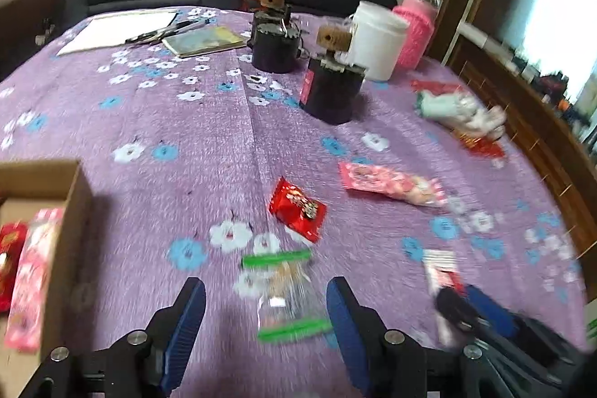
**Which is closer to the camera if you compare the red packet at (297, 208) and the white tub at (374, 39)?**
the red packet

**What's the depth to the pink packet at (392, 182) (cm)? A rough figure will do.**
20 cm

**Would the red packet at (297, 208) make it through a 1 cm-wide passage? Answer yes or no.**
no

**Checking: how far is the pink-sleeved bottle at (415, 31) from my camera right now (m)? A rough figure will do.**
0.35 m

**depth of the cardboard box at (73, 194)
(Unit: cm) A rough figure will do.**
13 cm

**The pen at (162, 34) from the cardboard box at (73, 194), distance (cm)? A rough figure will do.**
34 cm

